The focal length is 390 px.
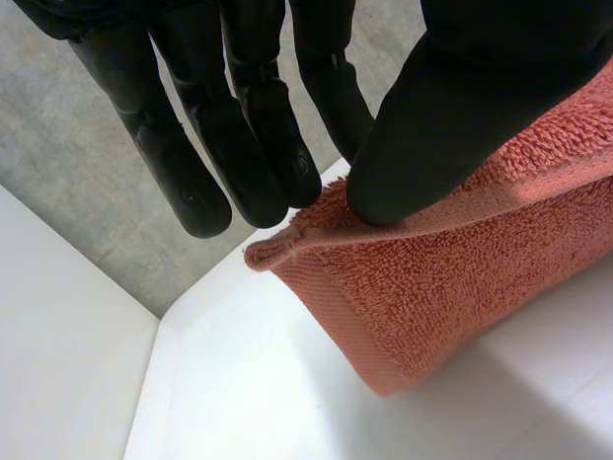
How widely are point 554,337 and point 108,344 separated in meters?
0.503

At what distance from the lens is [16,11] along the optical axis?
20.61 inches

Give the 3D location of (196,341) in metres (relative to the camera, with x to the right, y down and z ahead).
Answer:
(-0.134, 0.136, 0.473)

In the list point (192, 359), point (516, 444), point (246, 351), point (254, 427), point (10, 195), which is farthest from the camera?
point (10, 195)

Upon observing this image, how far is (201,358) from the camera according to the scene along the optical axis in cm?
42.6

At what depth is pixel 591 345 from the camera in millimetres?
167

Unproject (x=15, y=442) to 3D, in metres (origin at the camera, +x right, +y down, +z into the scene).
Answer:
(-0.240, 0.176, 0.318)

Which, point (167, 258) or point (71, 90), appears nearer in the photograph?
point (71, 90)

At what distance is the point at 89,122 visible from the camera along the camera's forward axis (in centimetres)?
57.7

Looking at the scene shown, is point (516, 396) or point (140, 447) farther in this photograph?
point (140, 447)

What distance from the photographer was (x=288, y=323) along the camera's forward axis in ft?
1.164

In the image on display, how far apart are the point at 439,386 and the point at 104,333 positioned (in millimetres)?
463

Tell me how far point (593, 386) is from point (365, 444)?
0.111 m

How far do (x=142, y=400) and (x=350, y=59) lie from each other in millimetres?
581

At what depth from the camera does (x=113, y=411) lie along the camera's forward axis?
1.385ft

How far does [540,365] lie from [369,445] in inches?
3.70

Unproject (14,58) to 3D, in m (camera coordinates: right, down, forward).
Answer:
(-0.405, -0.238, 0.536)

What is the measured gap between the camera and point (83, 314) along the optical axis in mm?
504

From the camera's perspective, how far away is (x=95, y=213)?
2.012 ft

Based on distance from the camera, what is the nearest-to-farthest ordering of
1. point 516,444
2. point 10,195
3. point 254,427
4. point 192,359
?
point 516,444, point 254,427, point 192,359, point 10,195

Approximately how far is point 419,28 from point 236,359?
599 millimetres

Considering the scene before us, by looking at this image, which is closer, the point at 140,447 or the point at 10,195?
the point at 140,447

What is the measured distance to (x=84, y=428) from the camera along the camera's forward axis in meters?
0.377
